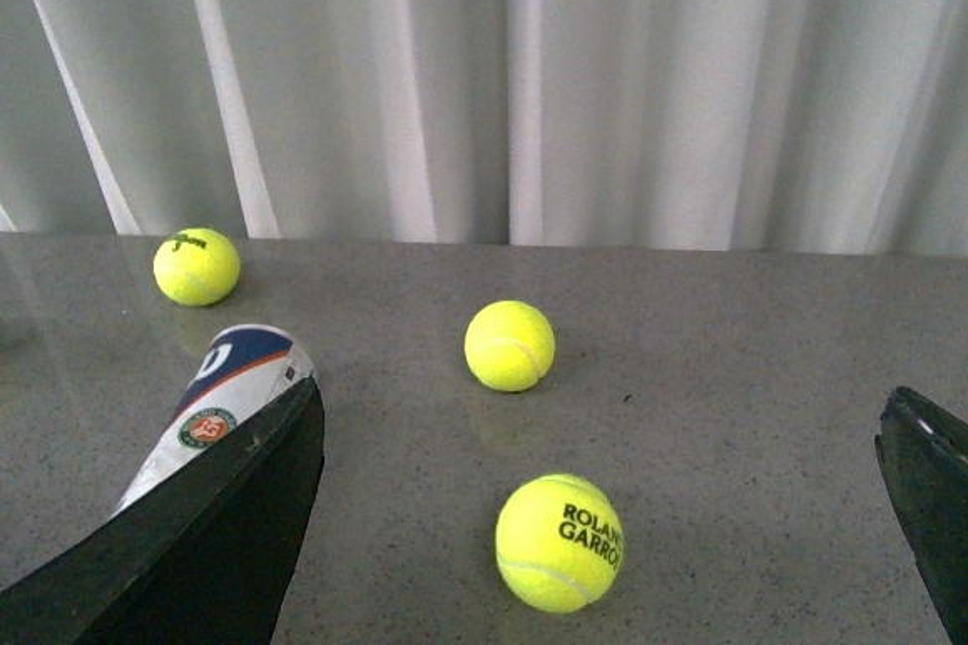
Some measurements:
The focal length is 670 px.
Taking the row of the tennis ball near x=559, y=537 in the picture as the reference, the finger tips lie above it.
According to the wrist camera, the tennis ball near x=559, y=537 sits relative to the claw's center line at 216 millimetres down.
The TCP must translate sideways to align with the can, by 190 millimetres left.
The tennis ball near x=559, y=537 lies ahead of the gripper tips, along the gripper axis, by 137 millimetres.
